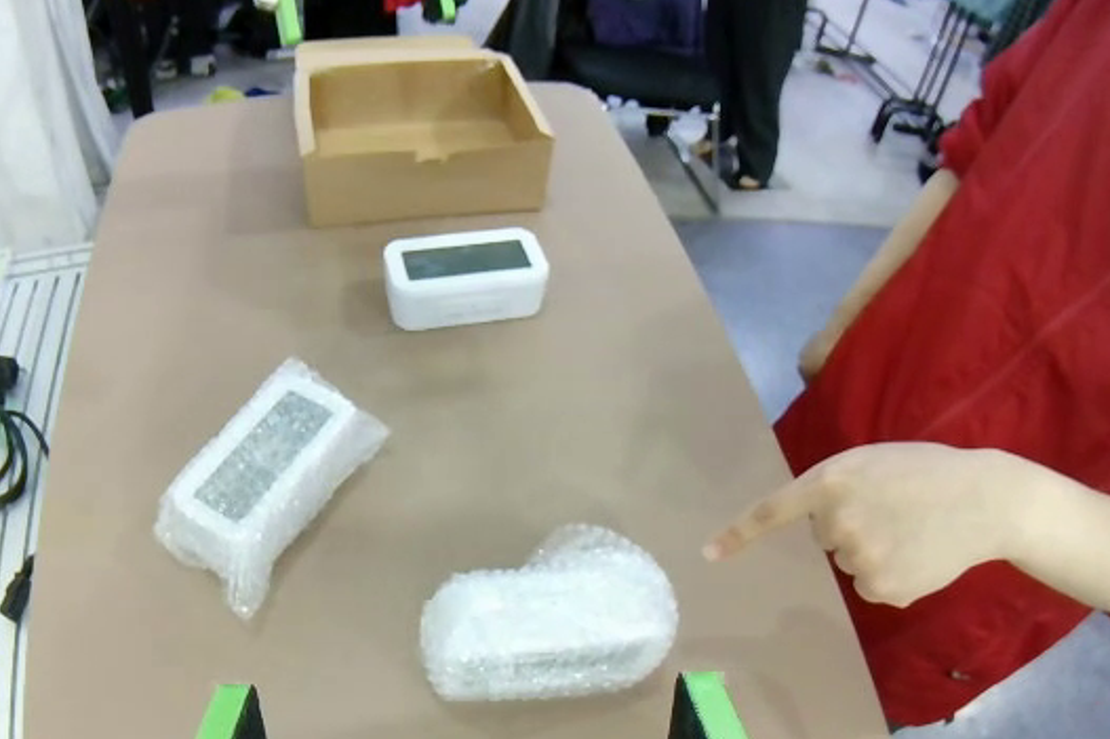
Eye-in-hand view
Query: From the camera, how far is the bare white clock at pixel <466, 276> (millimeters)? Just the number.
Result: 627
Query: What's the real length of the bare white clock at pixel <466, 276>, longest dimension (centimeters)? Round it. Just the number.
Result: 14
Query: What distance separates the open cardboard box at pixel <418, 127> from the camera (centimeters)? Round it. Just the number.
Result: 83
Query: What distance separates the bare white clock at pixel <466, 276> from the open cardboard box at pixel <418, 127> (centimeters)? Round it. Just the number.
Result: 32
